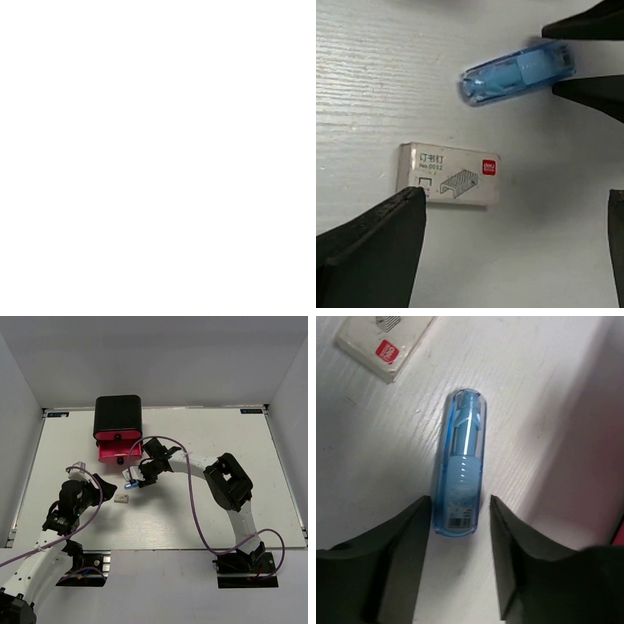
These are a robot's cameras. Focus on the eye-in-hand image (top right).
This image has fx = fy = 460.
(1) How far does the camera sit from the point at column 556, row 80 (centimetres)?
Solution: Around 29.2 centimetres.
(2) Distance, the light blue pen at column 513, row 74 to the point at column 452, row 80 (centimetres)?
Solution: Somewhere around 3.7 centimetres.
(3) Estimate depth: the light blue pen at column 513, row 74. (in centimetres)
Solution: It's about 27.3 centimetres away.
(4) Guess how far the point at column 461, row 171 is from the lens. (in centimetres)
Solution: Maybe 24.7 centimetres.
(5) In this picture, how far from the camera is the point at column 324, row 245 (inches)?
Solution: Roughly 3.9 inches from the viewpoint.
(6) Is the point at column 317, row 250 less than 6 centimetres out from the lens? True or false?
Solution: false
